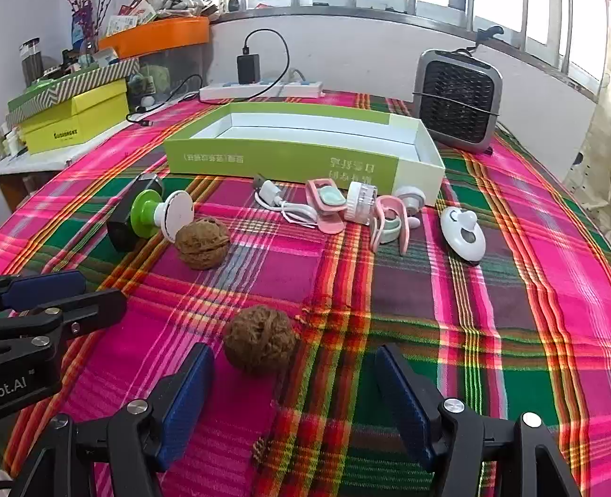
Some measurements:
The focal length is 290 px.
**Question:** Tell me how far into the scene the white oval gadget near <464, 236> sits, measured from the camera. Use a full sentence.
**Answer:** The white oval gadget near <464, 236> appears at a camera distance of 16.5 cm.

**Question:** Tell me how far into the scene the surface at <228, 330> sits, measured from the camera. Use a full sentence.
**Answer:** The surface at <228, 330> appears at a camera distance of 10.8 cm.

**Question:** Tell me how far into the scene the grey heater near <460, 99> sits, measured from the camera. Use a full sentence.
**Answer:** The grey heater near <460, 99> appears at a camera distance of 29.9 cm.

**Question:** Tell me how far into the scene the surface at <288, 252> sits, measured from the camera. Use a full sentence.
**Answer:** The surface at <288, 252> appears at a camera distance of 17.3 cm.

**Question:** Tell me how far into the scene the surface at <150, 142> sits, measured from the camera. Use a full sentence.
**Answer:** The surface at <150, 142> appears at a camera distance of 34.1 cm.

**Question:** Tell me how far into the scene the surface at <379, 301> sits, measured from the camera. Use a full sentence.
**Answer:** The surface at <379, 301> appears at a camera distance of 14.6 cm.

